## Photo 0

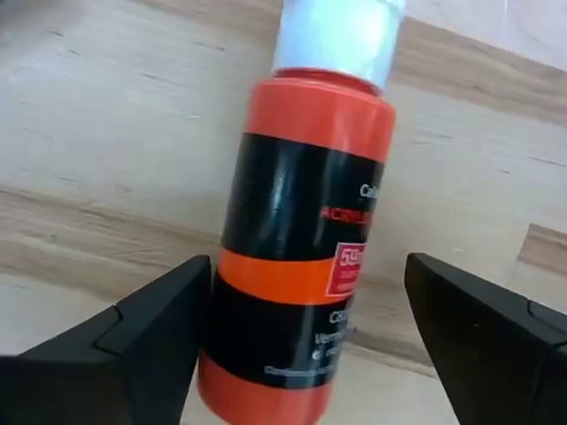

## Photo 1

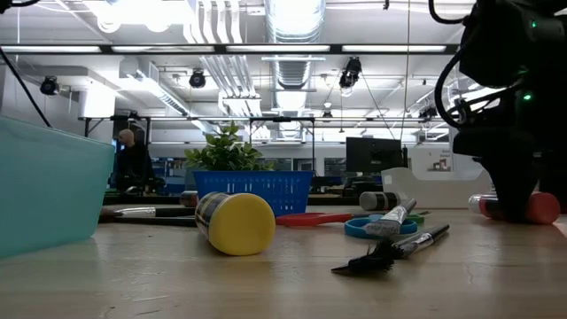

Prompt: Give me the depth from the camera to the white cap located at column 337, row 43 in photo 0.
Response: 8.2 cm

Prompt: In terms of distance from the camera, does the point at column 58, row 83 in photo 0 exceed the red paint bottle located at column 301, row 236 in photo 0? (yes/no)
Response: yes

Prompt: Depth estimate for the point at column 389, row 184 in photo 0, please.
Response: 11.1 cm

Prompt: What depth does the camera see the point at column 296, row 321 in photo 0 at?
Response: 8.5 cm

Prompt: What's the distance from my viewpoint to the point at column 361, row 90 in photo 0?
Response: 8.4 cm

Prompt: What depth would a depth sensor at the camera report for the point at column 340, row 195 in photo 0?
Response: 8.3 cm

